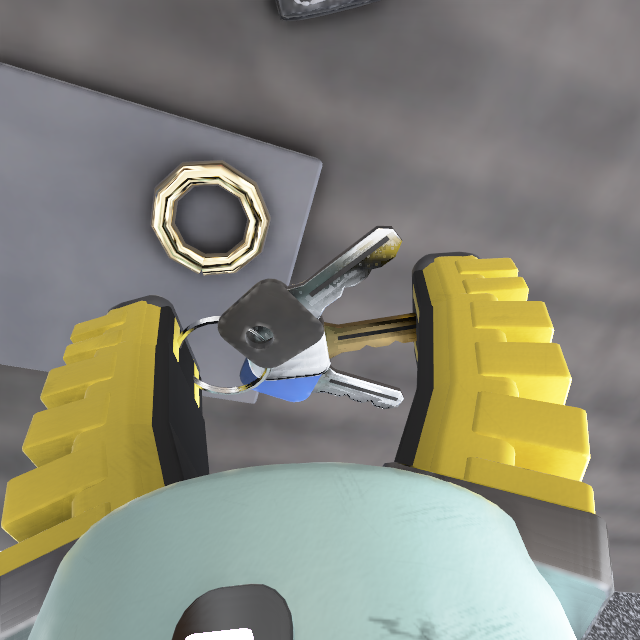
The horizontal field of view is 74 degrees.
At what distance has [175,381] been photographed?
9.6 centimetres

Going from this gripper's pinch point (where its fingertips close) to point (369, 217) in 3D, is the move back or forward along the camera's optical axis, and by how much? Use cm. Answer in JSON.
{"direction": "forward", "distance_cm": 8.4}

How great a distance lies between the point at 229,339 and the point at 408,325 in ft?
0.155

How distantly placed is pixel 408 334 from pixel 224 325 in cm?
4.9

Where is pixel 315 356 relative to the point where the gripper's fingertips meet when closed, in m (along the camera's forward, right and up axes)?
(0.000, 0.004, -0.005)

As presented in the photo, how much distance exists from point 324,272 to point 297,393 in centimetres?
4.4

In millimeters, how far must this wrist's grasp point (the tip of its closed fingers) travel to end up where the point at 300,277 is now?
97

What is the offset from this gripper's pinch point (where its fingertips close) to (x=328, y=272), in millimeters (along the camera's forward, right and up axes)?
(-17, 7, 17)

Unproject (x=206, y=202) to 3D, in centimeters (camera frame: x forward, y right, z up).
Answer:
(18.0, -4.8, 5.0)

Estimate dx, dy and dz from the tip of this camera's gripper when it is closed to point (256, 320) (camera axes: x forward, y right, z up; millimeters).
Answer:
(-11, -10, 5)

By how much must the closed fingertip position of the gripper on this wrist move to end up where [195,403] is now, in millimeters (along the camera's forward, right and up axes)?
(-6, -27, -16)

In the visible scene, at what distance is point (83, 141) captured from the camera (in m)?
0.164

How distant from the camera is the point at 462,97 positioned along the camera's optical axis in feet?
0.599

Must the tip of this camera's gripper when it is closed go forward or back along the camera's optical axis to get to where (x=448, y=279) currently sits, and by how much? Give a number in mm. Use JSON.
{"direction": "back", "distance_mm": 17}

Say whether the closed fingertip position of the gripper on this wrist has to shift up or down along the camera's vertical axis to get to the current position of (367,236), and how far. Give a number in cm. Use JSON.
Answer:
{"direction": "up", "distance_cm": 2.4}

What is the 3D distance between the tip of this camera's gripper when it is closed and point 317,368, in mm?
10

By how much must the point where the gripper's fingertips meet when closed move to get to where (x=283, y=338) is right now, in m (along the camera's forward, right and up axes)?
(-0.008, -0.004, 0.001)

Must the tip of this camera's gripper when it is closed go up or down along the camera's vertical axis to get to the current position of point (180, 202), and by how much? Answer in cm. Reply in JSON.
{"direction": "up", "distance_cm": 5.5}

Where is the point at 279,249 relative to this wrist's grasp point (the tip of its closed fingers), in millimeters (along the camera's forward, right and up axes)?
(75, -13, 37)

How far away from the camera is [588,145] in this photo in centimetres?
19.9
